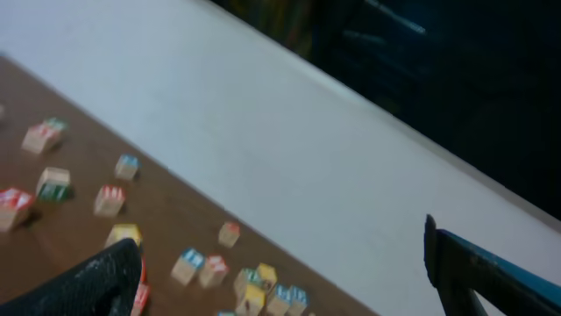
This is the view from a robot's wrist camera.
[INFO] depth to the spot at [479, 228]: 58.8 centimeters
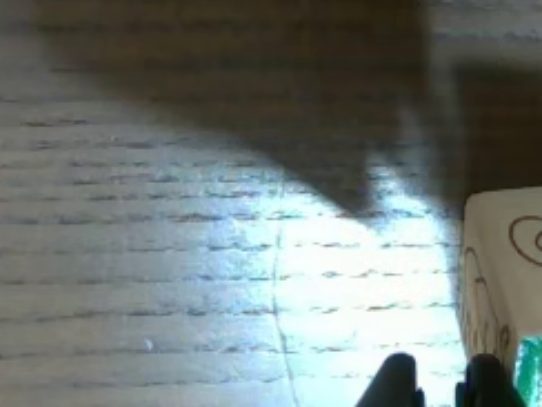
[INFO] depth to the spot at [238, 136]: 10.1 centimeters
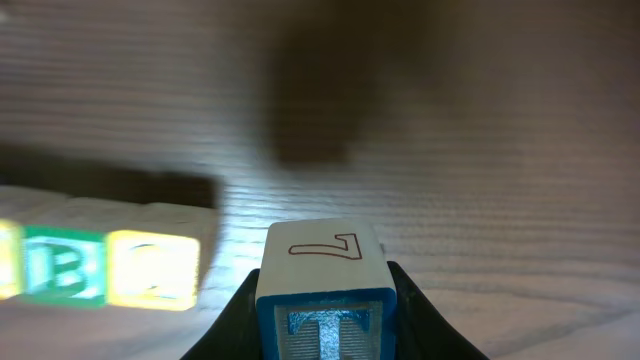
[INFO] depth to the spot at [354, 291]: 6.7 centimeters
